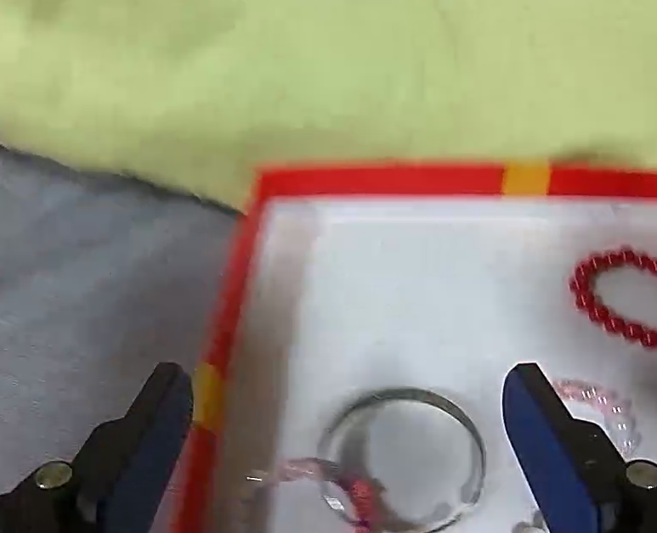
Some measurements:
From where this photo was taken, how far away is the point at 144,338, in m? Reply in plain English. Measured from the camera, the point at 144,338 is 0.240 metres away.
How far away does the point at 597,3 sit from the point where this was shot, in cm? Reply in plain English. The z-distance from the camera to the point at 597,3 is 26.9 centimetres.
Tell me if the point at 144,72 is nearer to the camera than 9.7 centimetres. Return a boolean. false
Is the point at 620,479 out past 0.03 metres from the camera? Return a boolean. true
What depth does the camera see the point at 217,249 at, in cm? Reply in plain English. From the viewpoint of this photo, the point at 217,249 is 27.5 centimetres away.
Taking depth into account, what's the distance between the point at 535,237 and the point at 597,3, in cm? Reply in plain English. In the real scene, the point at 535,237 and the point at 597,3 are separated by 16.5 centimetres, point to point.
